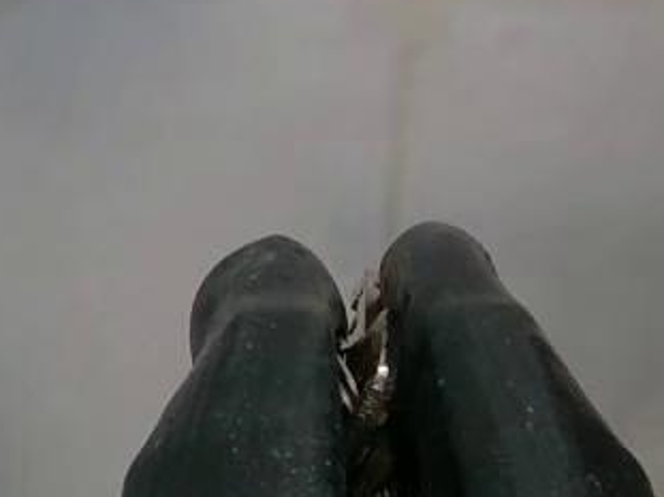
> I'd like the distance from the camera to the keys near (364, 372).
0.080 m
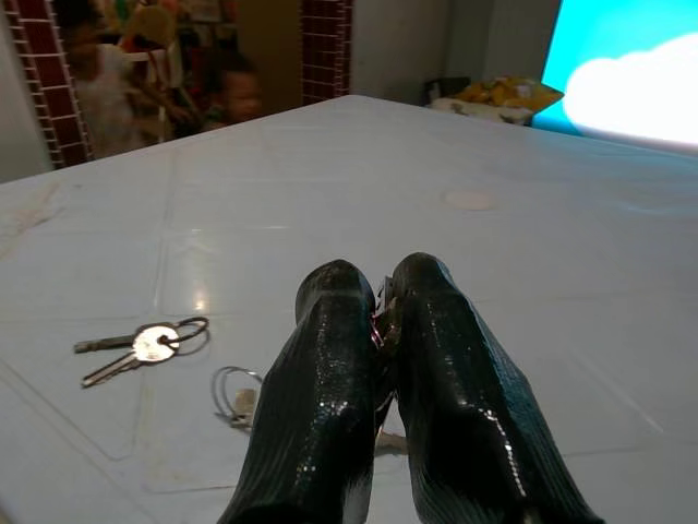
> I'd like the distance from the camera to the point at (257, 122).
0.778 m
